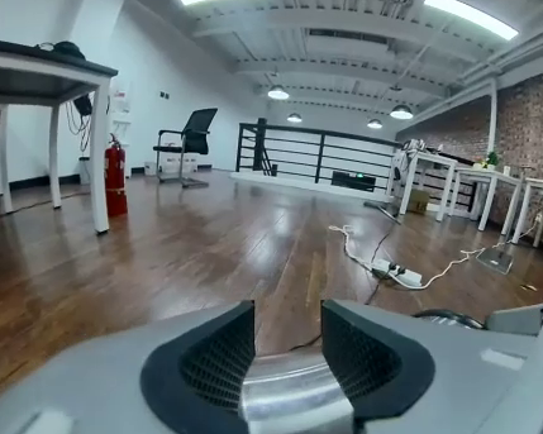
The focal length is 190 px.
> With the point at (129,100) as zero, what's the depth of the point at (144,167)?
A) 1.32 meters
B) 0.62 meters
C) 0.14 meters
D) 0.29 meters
B
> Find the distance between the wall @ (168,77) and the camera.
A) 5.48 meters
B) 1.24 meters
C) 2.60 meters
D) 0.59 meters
C
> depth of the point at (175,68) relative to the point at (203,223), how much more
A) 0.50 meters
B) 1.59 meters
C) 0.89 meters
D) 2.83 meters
B
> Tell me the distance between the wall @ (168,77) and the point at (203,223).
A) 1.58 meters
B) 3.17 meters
B
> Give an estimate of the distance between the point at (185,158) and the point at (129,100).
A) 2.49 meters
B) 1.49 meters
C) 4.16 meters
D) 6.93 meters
B
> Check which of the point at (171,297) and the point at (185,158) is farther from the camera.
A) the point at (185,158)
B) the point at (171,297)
A
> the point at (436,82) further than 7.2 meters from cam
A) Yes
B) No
B
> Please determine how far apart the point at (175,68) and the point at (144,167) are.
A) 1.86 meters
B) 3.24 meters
A
